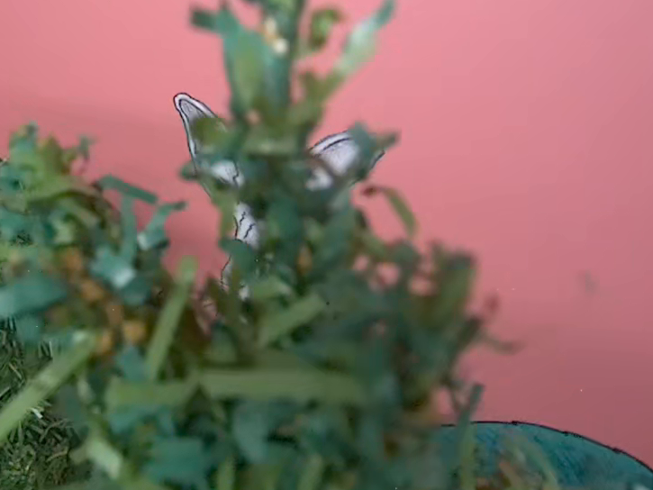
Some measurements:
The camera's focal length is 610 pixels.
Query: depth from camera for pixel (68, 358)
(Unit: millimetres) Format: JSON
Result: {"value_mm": 65}
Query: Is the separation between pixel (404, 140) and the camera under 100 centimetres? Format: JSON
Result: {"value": true}
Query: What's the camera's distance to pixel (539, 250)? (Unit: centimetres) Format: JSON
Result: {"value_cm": 50.9}
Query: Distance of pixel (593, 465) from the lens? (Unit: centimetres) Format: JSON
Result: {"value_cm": 59.1}
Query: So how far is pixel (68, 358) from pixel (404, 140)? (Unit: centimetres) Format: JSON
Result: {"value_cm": 43.2}
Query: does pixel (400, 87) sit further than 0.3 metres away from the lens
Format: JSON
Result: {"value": true}
